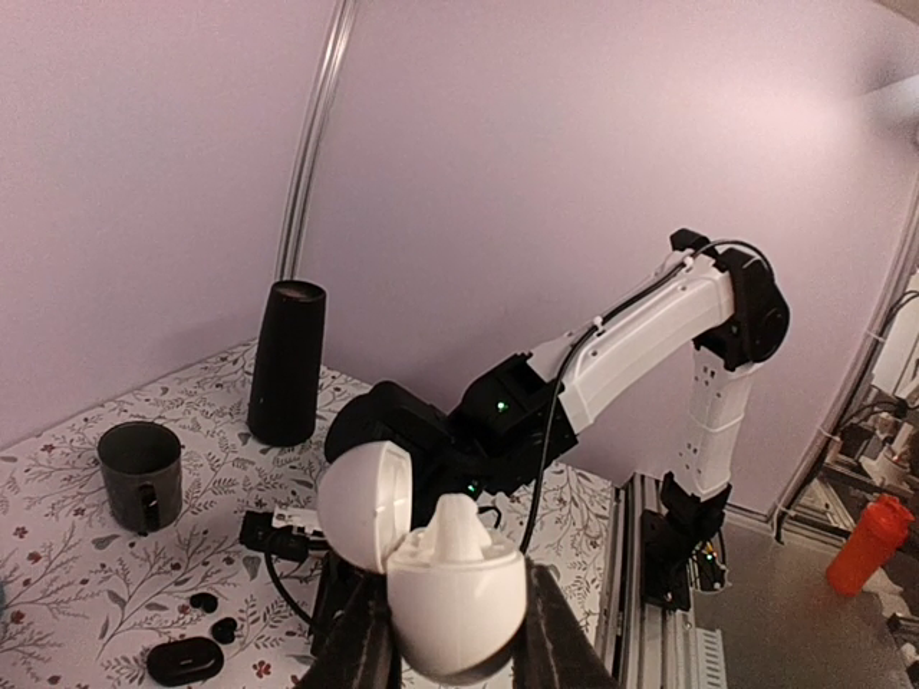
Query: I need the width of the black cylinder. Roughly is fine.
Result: Approx. 8 cm
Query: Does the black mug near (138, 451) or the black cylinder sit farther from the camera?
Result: The black cylinder
